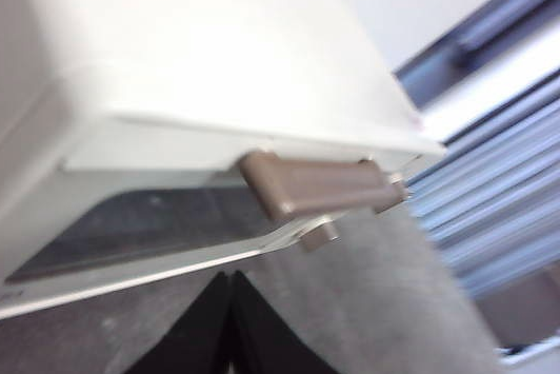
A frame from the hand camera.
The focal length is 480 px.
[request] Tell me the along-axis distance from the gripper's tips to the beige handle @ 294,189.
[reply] ~6.3 cm
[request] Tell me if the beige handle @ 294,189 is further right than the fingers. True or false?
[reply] true
